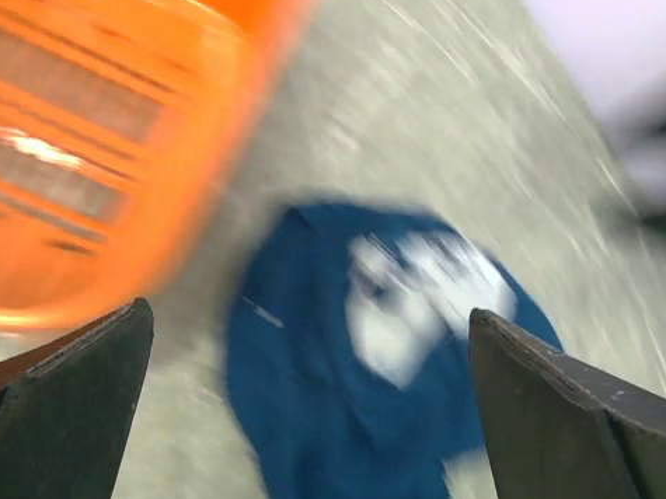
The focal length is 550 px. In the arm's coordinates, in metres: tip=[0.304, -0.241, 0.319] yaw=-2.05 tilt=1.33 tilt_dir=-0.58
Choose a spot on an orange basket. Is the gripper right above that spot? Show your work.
Orange basket: at (84, 60)
Spot straight below the gripper: (176, 433)
Gap right in the picture ≈ -0.120 m
Gap up in the picture ≈ 0.302 m
Picture right, in the arm's axes = (cos(yaw), sin(yaw)) = (cos(-2.05), sin(-2.05)) = (-0.461, -0.887)
Picture up, in the arm's axes = (-sin(yaw), cos(yaw)) = (0.887, -0.461)
Move = gap right × picture right + gap up × picture up = -0.120 × (-0.461, -0.887) + 0.302 × (0.887, -0.461) = (0.323, -0.033) m
New position = tip + move = (0.304, -0.241) + (0.323, -0.033) = (0.627, -0.274) m
Length of the move = √(0.323² + (-0.033)²) = 0.325 m
Lined up (within 0.02 m)? 0.325 ≥ 0.02, so no
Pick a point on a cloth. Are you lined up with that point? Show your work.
Cloth: at (349, 383)
Spot straight below the gripper: (176, 433)
Gap right in the picture ≈ 0.121 m
Gap up in the picture ≈ 0.039 m
Picture right, in the arm's axes = (cos(yaw), sin(yaw)) = (cos(-2.05), sin(-2.05)) = (-0.461, -0.887)
Picture up, in the arm's axes = (-sin(yaw), cos(yaw)) = (0.887, -0.461)
Move = gap right × picture right + gap up × picture up = 0.121 × (-0.461, -0.887) + 0.039 × (0.887, -0.461) = (-0.021, -0.125) m
New position = tip + move = (0.304, -0.241) + (-0.021, -0.125) = (0.283, -0.366) m
Length of the move = √((-0.021)² + (-0.125)²) = 0.127 m
Lined up (within 0.02 m)? 0.127 ≥ 0.02, so no
